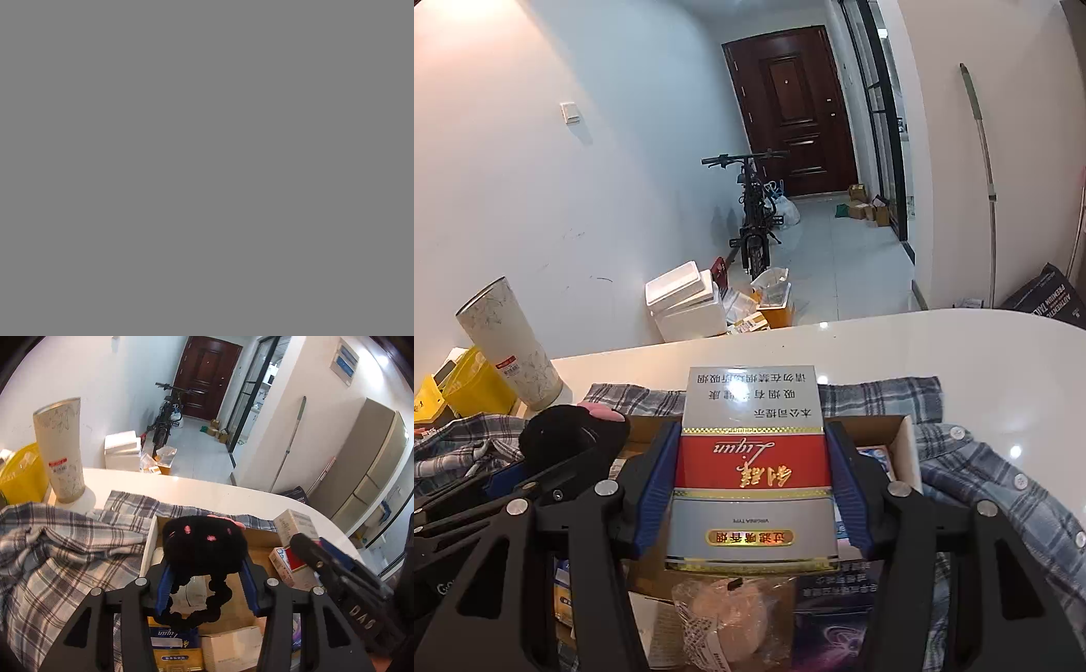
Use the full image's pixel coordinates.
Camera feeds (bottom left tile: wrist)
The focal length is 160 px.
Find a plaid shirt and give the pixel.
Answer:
(65, 543)

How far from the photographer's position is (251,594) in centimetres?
7.1

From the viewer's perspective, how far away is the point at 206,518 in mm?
100

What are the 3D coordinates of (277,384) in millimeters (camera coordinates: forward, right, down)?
(942, 605, -1087)

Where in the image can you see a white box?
[230, 648]

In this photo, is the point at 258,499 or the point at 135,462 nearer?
the point at 258,499

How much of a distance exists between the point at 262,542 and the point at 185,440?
240.4 centimetres

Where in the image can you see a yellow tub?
(21,475)

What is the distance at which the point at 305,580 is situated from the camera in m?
0.11

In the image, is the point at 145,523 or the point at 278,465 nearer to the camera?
the point at 145,523

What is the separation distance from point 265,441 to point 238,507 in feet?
3.74

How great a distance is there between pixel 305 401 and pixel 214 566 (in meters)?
1.46

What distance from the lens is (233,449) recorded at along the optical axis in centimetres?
232.4

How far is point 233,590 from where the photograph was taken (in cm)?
18.2

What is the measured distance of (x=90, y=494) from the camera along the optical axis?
0.23 metres

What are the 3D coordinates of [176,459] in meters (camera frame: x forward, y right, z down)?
(1.820, -0.373, -0.617)

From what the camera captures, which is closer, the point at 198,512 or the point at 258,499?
the point at 198,512

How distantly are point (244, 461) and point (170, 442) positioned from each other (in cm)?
120.9

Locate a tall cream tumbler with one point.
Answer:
[61, 452]

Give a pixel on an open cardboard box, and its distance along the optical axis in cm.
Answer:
(149, 543), 15.4 cm

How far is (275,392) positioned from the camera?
981 mm

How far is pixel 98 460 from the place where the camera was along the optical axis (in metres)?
0.94

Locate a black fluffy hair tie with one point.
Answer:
(204,546)
